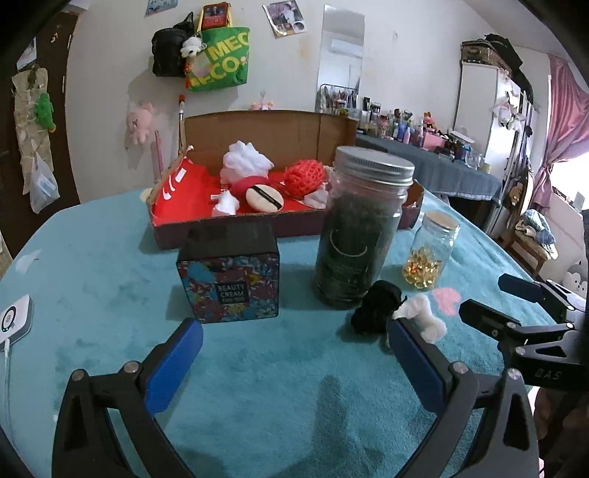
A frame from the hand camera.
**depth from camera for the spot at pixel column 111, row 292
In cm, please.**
17.5 centimetres.

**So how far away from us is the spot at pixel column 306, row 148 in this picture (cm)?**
45.0 centimetres.

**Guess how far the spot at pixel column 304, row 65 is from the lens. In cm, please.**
100.5 centimetres.

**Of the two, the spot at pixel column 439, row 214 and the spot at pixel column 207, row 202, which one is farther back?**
The spot at pixel column 207, row 202.

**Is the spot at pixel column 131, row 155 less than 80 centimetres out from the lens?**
No.

